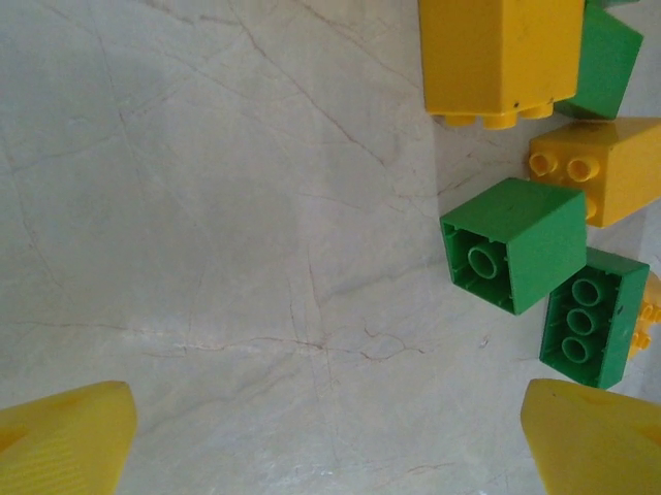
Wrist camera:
<question>If a gradient fades the image to black at its top edge, which of the green lego at pixel (516, 242) or the yellow lego at pixel (501, 57) would be dimmed more? Answer in JSON.</question>
<answer>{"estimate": "the yellow lego"}</answer>
<question>Should the camera swing left or right to carry the yellow lego at pixel (501, 57) away from the centre of the view? Answer in JSON.</question>
<answer>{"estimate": "left"}</answer>
<question>Should someone push the green lego at pixel (516, 242) rightward, as the camera sees it, to bring it within the gripper's reach? Answer in JSON.</question>
<answer>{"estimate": "no"}</answer>
